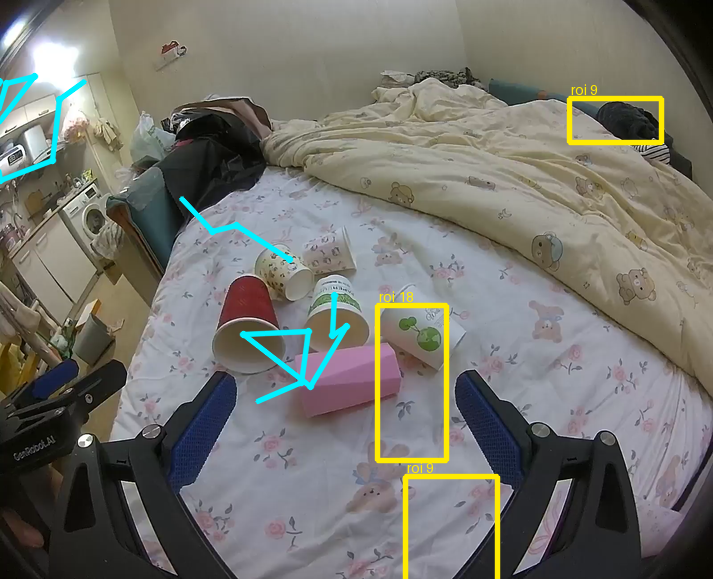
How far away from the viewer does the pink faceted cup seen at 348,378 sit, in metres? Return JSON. {"value_m": 0.253}
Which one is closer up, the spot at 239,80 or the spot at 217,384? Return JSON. {"value": "spot at 217,384"}
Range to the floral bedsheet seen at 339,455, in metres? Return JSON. {"value_m": 0.236}
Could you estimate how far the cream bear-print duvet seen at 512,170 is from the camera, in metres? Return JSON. {"value_m": 0.439}
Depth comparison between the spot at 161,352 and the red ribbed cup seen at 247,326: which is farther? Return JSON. {"value": "spot at 161,352"}
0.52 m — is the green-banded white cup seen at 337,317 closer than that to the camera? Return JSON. {"value": true}
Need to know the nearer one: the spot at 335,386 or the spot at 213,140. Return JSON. {"value": "spot at 335,386"}
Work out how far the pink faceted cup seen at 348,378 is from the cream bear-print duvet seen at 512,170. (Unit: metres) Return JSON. {"value_m": 0.513}
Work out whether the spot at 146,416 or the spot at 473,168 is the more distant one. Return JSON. {"value": "spot at 473,168"}
